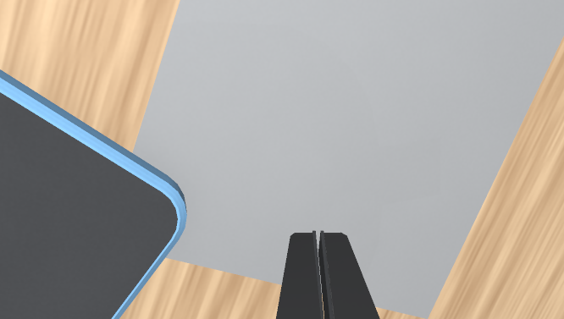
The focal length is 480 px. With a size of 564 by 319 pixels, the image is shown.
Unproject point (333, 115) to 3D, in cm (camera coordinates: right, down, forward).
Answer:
(1.2, -1.0, 11.5)

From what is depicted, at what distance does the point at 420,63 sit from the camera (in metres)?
0.116

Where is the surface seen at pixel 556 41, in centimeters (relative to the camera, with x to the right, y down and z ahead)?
(6.9, -2.9, 12.2)

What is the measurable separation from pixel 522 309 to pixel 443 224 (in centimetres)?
4.2

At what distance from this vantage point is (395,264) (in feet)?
0.428

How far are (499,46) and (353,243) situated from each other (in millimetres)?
60

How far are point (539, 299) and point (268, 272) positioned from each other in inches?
3.29

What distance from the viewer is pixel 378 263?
0.129m

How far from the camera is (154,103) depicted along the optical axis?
10.5 centimetres

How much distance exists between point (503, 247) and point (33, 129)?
12.3 cm

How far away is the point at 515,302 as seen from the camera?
144 mm

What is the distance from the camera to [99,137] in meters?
0.099

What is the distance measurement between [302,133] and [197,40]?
0.032 m

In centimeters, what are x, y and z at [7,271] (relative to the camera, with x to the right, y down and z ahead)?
(-5.8, 2.4, 9.9)

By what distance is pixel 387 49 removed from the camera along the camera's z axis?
0.370 feet

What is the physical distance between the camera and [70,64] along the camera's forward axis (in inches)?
3.88

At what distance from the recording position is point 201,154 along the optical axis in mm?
110
